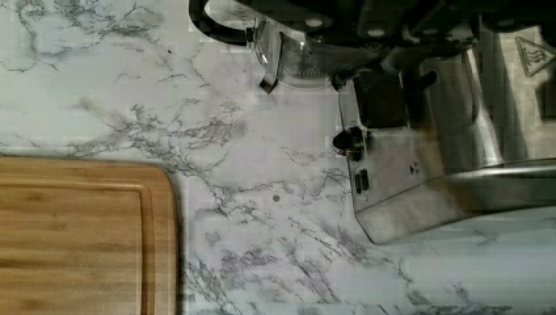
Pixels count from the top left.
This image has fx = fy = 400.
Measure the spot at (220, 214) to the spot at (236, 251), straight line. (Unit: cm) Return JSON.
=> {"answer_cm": 3.5}
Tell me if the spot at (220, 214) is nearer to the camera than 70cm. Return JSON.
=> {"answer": true}
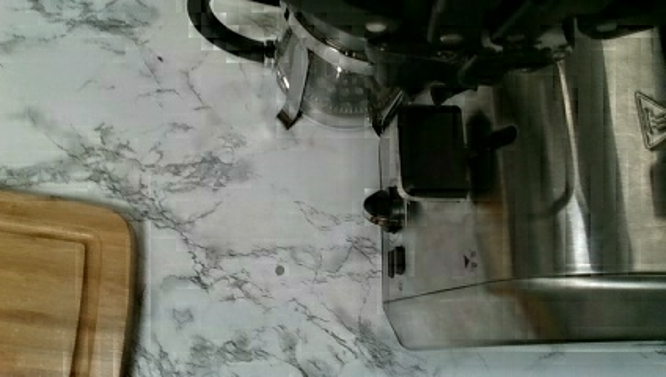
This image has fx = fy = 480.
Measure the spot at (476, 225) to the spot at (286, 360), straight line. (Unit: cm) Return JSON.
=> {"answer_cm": 17.2}
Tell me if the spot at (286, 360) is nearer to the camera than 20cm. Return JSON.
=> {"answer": false}
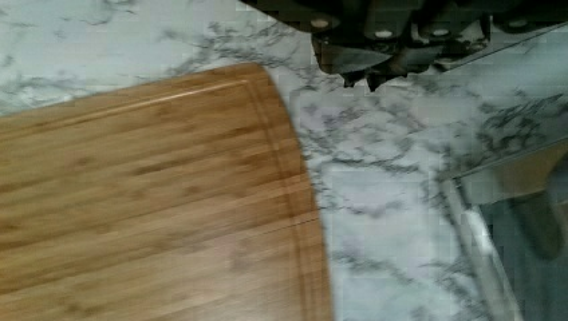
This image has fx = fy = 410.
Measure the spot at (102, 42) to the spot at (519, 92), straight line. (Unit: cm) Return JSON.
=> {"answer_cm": 43.8}
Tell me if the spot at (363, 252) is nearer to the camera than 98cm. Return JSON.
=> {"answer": true}
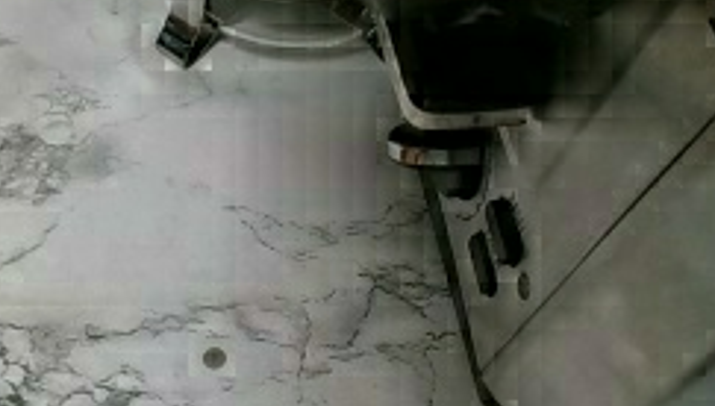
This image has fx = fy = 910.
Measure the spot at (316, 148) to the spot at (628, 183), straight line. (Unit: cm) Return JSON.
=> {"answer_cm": 13.9}
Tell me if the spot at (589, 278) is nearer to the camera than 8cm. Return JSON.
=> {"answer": false}
